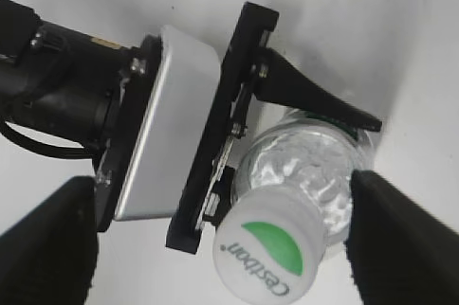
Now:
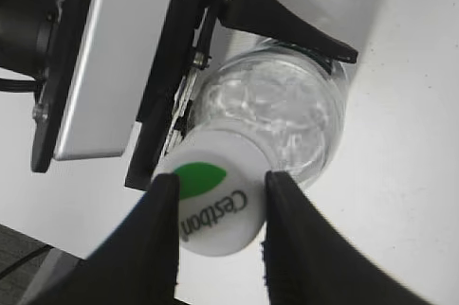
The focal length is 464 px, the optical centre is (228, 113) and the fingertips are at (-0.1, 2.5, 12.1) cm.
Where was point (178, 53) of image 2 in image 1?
[219, 124]
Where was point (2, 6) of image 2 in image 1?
[67, 84]
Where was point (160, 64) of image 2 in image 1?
[203, 134]
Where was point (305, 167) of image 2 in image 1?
[344, 226]
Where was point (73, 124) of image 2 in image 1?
[133, 189]
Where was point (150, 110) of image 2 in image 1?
[191, 175]
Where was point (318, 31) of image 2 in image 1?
[345, 104]
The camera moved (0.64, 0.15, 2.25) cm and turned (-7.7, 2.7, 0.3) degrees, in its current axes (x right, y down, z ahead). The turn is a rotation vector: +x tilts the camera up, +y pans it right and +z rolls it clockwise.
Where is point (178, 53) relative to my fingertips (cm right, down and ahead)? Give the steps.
In image 1: (219, 124)
Lens distortion: small
Corrected for the turn = (219, 124) rotated by (7.7, -2.7, -0.3) degrees = (197, 61)
Shift in x = 197 - 178 = 19 px
Pixels from centre = 197 - 228 = -31 px
Depth = (focal length * move right - pixels from centre * move ahead) / shift = (464 * 0.64 - (-31) * 2.25) / 19 = (296.96 - (-69.75)) / 19 = 366.71 / 19 = 19.3 cm
Right of the camera = (x - centre x) * depth / focal length = (178 - 228) * 19.3 / 464 = -2.1 cm
Down from the camera = (y - centre y) * depth / focal length = (53 - 113) * 19.3 / 464 = -2.5 cm
From the fingertips = (right, down, depth) - fingertips = (-2.1, -2.5, 19.3) - (-0.1, 2.5, 12.1) = (-2.0, -5.0, 7.2) cm
Between the fingers? no
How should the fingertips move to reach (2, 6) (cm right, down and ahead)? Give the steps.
In image 1: (67, 84)
Lens distortion: small
Corrected for the turn = (67, 84) rotated by (7.7, -2.7, -0.3) degrees = (39, 20)
Shift in x = 39 - 2 = 37 px
Pixels from centre = 39 - 228 = -189 px
Depth = (focal length * move right - pixels from centre * move ahead) / shift = (464 * 0.64 - (-189) * 2.25) / 37 = (296.96 - (-425.25)) / 37 = 722.21 / 37 = 19.5 cm
Right of the camera = (x - centre x) * depth / focal length = (2 - 228) * 19.5 / 464 = -9.5 cm
Down from the camera = (y - centre y) * depth / focal length = (6 - 113) * 19.5 / 464 = -4.5 cm
From the fingertips = (right, down, depth) - fingertips = (-9.5, -4.5, 19.5) - (-0.1, 2.5, 12.1) = (-9.4, -7.0, 7.4) cm
Between the fingers? no
